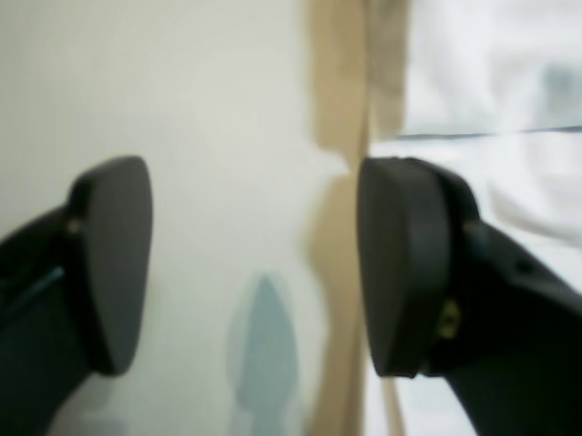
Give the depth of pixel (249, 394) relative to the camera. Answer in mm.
196 millimeters
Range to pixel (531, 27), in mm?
197 millimeters
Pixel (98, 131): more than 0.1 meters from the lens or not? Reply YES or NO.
YES
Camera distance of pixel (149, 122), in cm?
21.4 centimeters
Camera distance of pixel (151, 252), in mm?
206 millimeters
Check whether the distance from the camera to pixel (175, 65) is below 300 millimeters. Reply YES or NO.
YES
